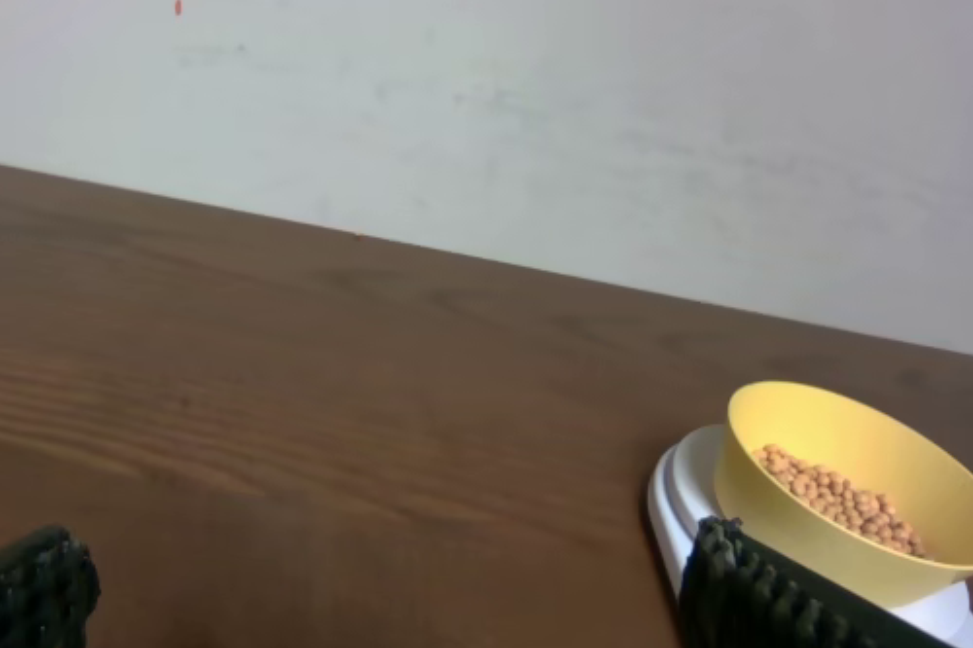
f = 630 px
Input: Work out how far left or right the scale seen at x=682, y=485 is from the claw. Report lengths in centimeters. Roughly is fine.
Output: 15 centimeters right
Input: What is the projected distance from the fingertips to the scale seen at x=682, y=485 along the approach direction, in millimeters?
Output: 195 millimeters
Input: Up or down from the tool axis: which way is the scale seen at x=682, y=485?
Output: down
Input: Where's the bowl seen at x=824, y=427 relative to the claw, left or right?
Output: right
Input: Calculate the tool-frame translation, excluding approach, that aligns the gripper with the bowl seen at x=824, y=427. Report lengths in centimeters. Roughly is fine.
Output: 24 centimeters right and 12 centimeters down
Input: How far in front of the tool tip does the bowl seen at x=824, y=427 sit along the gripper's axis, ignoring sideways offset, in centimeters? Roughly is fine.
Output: 22 centimeters
